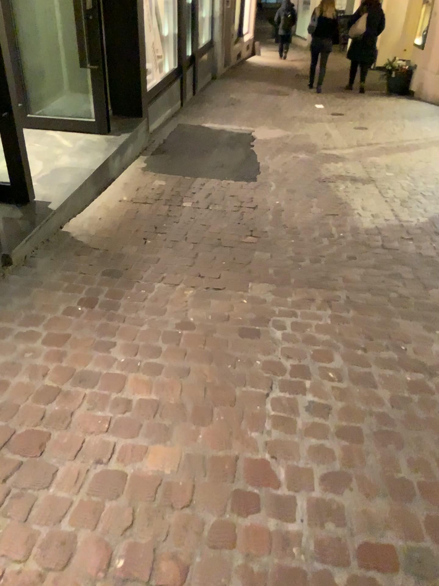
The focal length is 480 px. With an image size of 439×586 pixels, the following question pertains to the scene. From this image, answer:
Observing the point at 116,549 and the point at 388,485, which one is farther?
the point at 388,485

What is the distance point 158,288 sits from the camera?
239cm

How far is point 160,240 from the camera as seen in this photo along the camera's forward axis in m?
2.88

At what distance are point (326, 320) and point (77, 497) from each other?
1.34m

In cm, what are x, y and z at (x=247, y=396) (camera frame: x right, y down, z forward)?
(10, 40, 176)

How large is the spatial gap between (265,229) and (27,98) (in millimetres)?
2680

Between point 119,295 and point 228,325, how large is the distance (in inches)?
21.8

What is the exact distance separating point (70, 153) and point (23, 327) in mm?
2188

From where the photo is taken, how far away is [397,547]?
4.21ft

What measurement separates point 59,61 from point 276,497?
400cm

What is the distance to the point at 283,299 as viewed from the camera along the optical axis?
7.82 feet

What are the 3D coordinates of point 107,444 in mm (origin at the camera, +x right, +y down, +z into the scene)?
(-350, 495, 1517)

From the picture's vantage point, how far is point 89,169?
3.54 metres

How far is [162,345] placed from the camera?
198 centimetres

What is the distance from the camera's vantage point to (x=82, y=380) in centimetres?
176

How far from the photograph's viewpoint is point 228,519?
4.34 ft

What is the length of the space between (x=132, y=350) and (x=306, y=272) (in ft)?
3.77

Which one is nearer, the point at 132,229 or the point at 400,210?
the point at 132,229

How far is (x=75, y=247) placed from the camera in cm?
272

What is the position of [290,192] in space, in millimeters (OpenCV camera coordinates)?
(566, -742, 3793)

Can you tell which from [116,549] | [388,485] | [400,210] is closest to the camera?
[116,549]

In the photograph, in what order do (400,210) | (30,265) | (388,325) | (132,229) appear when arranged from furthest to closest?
(400,210) > (132,229) > (30,265) > (388,325)

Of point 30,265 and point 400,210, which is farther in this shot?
point 400,210
